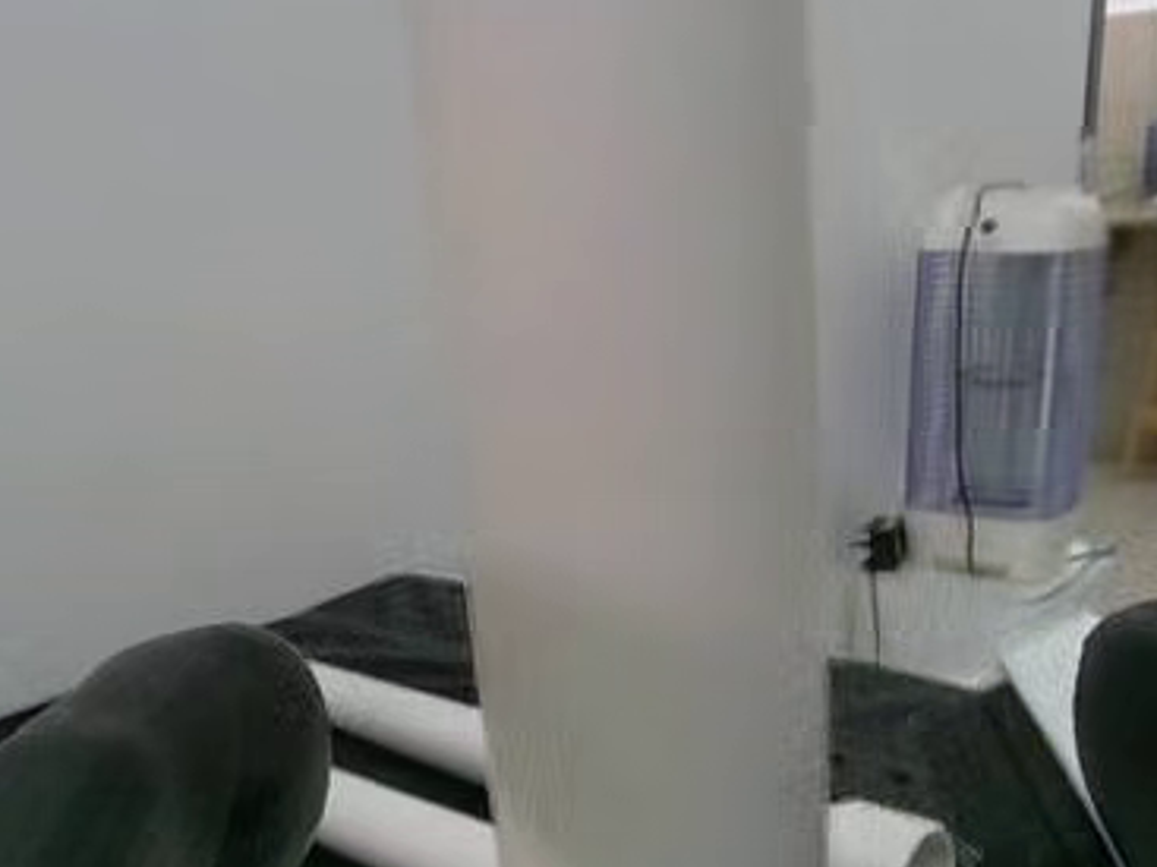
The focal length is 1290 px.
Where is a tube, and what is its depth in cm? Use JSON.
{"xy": [610, 29], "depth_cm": 8.5}
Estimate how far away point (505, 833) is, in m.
0.11
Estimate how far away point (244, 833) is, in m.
0.08
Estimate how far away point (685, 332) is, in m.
0.09
